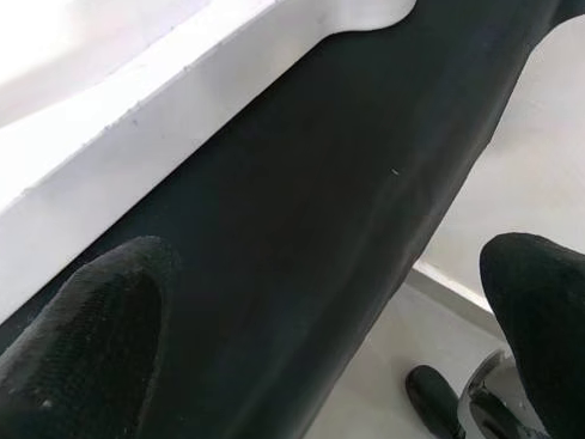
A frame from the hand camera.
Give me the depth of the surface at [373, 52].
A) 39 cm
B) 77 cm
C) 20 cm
C)
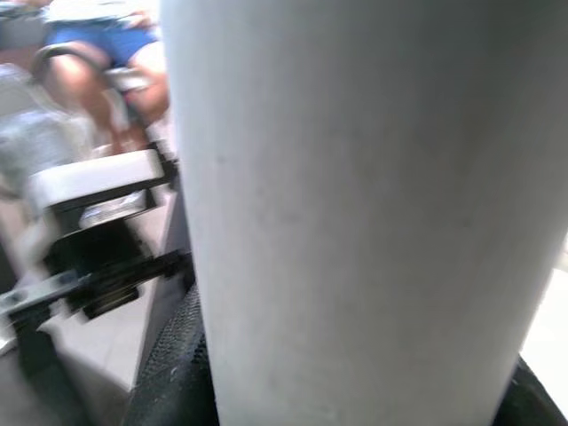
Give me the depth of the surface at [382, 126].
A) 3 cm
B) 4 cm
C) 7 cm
B)
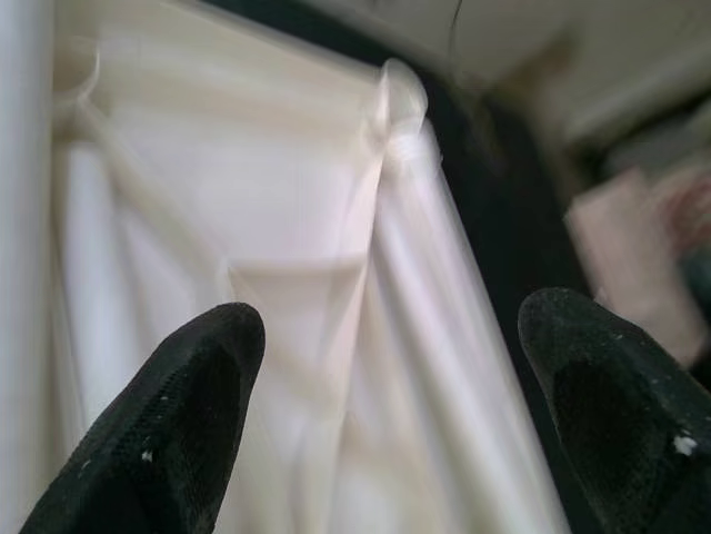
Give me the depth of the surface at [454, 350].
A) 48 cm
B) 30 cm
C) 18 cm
B)
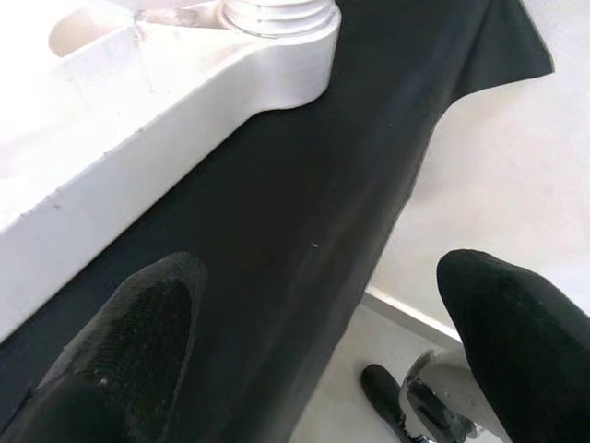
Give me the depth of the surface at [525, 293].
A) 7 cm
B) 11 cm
A)
